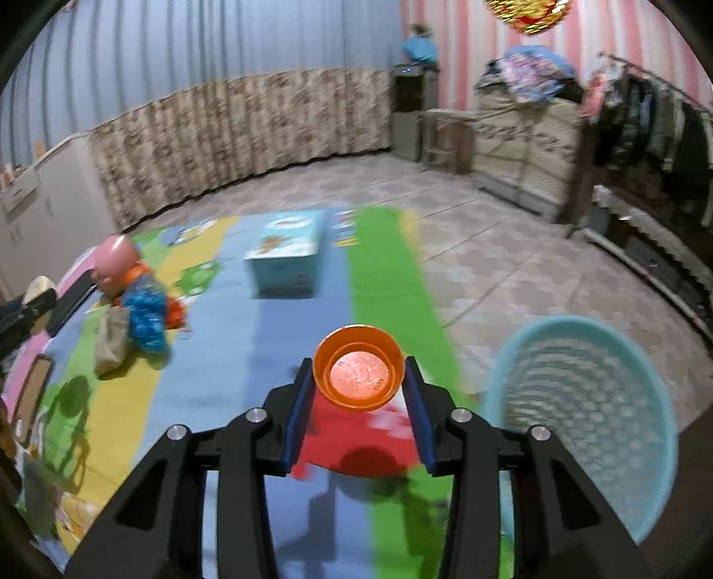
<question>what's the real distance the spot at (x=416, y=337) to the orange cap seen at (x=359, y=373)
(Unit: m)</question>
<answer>0.137</answer>
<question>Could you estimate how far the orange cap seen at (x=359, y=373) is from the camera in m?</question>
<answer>0.116</answer>
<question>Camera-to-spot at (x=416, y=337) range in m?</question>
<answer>0.243</answer>
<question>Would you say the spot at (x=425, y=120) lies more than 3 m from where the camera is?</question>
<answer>no</answer>
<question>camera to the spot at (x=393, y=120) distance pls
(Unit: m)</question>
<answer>2.420</answer>
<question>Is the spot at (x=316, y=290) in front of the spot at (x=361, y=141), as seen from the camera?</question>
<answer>yes</answer>
